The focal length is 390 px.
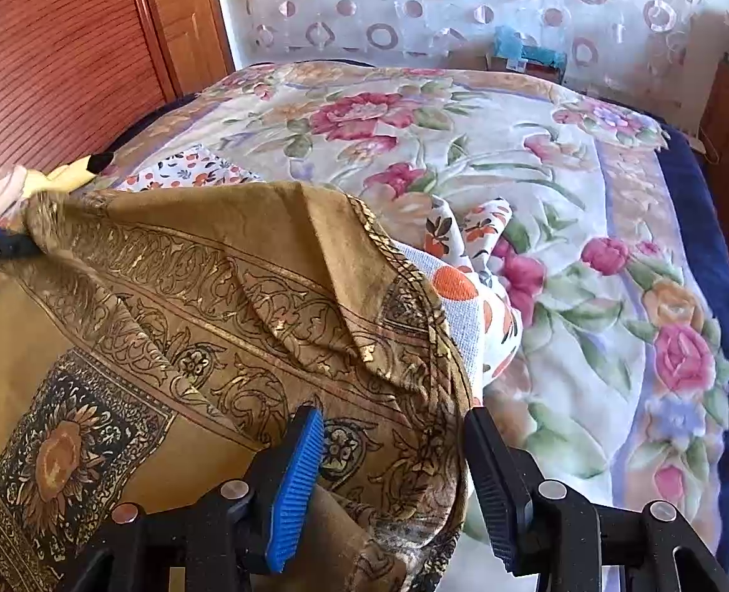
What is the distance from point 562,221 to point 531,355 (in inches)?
10.66

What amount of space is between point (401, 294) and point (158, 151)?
34.54 inches

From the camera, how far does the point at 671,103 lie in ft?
3.726

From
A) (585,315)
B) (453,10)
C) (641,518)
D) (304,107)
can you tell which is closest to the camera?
(641,518)

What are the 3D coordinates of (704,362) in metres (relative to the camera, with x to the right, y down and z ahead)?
(0.473, 0.085, 0.381)

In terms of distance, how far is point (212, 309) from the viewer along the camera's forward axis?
0.577 feet

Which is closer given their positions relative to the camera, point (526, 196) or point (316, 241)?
point (316, 241)

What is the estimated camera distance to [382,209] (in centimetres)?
61.1

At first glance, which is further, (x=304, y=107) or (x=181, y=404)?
(x=304, y=107)

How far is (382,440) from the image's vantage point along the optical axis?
0.130 meters

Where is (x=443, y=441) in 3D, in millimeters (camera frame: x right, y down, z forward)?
(26, 49, 123)

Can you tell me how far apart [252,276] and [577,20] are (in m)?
1.734

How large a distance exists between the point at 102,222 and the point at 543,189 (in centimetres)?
64.7

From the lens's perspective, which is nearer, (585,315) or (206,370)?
(206,370)

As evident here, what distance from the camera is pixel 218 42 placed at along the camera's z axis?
171.6cm

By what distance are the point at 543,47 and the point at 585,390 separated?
1.568 m

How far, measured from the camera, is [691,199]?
1.932 ft

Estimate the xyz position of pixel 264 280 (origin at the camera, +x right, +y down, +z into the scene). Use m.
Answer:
(-0.047, -0.008, 0.178)

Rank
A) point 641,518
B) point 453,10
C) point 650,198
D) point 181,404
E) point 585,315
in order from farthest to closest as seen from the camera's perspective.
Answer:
1. point 453,10
2. point 650,198
3. point 585,315
4. point 181,404
5. point 641,518

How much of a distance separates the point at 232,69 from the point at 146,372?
234.3cm

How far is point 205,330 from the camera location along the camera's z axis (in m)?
0.169

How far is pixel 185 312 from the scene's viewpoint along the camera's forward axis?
0.177m

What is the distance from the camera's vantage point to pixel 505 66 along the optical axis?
128.3 centimetres
